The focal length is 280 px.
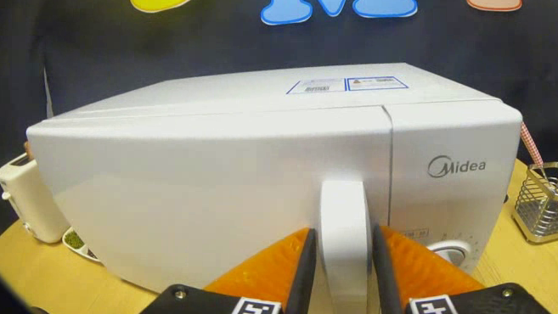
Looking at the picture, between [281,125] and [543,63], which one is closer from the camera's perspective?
[281,125]

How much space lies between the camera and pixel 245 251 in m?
0.167

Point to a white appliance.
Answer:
[28, 197]

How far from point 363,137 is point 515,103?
58.5 cm

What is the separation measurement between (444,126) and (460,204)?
56 mm

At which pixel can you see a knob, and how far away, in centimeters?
(452, 252), 14.0 centimeters

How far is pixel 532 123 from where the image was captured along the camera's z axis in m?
0.432

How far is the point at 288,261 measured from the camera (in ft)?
0.372

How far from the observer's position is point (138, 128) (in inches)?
5.70

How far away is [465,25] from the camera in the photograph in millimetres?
409

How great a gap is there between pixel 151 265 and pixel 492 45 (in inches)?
27.33

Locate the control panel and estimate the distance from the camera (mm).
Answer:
(452, 178), 119 mm

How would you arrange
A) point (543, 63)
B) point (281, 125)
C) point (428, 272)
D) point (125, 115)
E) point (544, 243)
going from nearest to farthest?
point (428, 272)
point (281, 125)
point (125, 115)
point (544, 243)
point (543, 63)

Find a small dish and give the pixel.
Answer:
(79,243)

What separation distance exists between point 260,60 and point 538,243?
62.8 cm

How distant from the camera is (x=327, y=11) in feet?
1.569

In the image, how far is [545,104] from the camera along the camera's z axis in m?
0.397

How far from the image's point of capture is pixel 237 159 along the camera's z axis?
135 millimetres

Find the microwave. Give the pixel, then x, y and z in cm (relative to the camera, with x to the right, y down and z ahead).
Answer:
[202,187], at (-4.2, 1.9, 14.8)

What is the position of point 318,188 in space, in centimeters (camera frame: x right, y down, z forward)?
(1.9, 1.8, 13.5)

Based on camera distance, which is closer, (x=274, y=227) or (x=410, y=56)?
(x=274, y=227)

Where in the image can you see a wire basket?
[549,201]

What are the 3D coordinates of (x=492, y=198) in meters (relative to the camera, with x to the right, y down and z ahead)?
(0.115, 0.032, 0.121)
